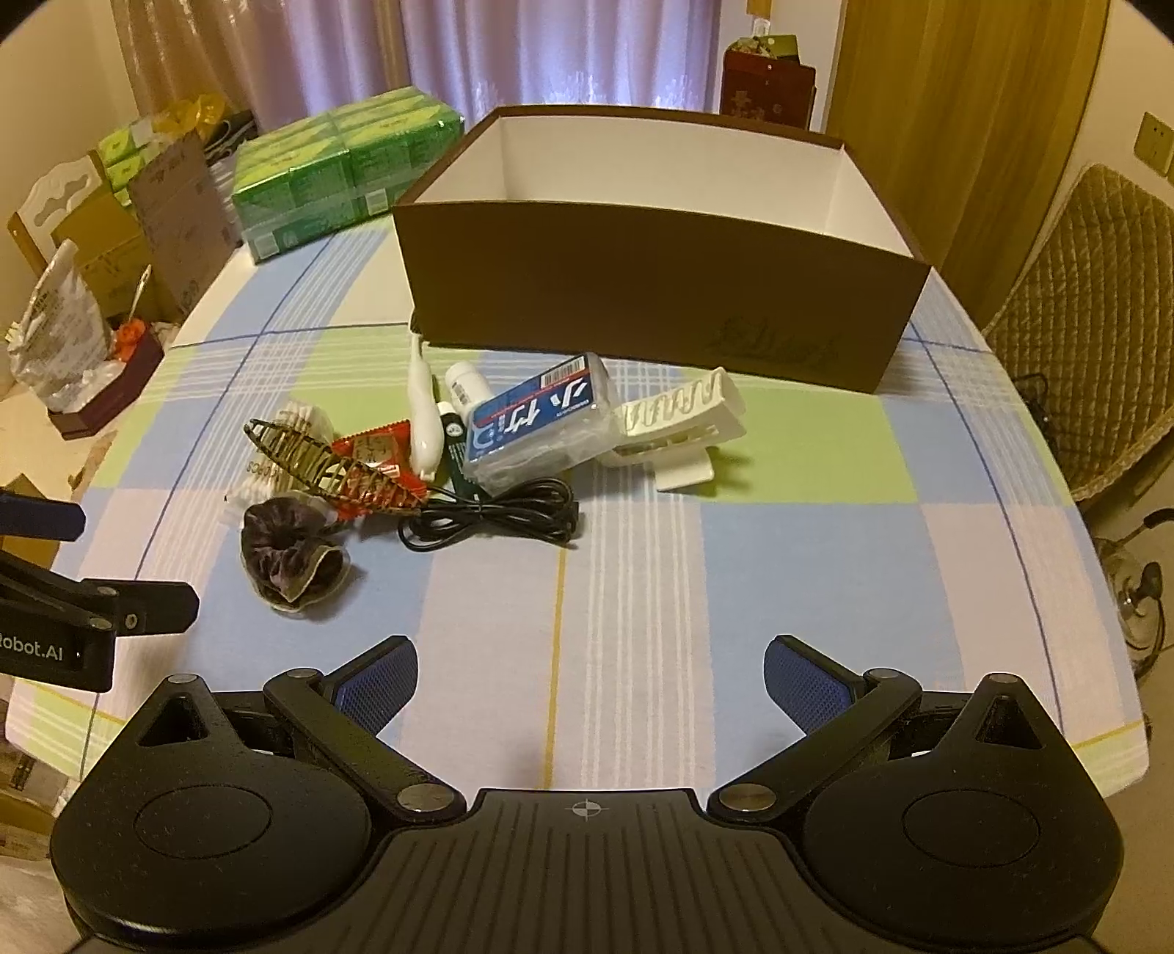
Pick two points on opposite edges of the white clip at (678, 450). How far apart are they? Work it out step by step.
Physical span ≈ 5.3 cm
Opposite edges: (658, 394), (691, 485)
Span in pixels = sqrt((691 - 658)^2 + (485 - 394)^2) = 97 px
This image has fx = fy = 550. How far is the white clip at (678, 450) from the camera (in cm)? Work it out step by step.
Depth = focal length * physical span / span in pixels = 550 * 5.3 / 97 = 30.1 cm
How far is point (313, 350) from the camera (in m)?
0.395
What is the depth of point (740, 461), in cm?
32.1
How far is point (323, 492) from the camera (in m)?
0.270
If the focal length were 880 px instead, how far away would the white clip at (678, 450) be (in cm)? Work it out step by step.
Depth = focal length * physical span / span in pixels = 880 * 5.3 / 97 = 48.1 cm
